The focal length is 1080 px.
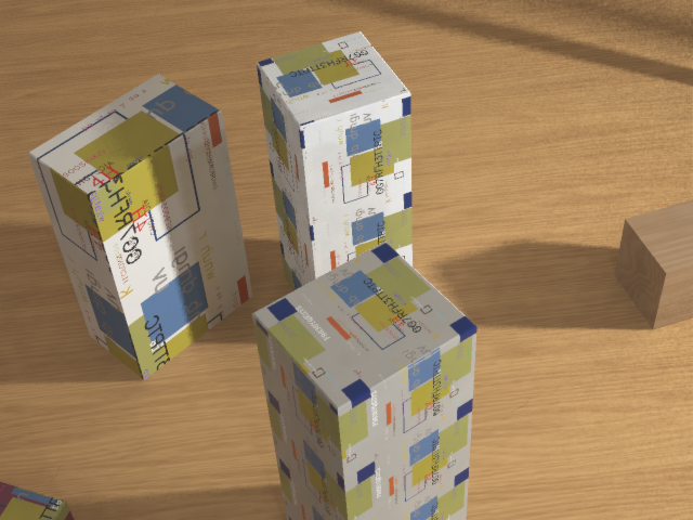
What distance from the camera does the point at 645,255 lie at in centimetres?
72.2

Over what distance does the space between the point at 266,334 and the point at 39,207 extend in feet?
1.409

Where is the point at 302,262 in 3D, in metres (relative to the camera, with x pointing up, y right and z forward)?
(-0.002, -0.029, 0.721)

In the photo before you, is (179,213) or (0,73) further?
(0,73)

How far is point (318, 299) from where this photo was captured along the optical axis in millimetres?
500

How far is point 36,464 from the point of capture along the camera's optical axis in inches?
27.18

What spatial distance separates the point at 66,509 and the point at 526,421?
28.8cm

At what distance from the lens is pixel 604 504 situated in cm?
65.0

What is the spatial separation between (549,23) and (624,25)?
0.222 feet

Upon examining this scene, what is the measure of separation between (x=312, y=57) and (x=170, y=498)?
28.4cm

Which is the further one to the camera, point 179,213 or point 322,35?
point 322,35

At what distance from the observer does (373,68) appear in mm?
646

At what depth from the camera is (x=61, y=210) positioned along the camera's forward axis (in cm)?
65.8

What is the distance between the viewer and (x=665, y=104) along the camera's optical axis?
0.910 m

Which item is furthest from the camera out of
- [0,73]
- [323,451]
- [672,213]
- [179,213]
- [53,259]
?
[0,73]

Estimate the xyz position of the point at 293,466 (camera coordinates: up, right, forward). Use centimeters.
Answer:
(-10.6, -2.7, 55.8)

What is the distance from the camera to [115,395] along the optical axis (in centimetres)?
72.5

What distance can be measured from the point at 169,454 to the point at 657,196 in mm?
417

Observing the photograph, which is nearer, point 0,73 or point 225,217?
point 225,217

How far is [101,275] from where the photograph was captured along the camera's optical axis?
2.209 feet

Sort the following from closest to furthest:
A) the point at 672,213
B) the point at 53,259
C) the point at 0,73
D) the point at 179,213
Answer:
the point at 179,213 → the point at 672,213 → the point at 53,259 → the point at 0,73

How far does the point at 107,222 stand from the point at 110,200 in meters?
0.014

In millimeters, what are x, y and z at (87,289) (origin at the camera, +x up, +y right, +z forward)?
(-19, -170, 709)
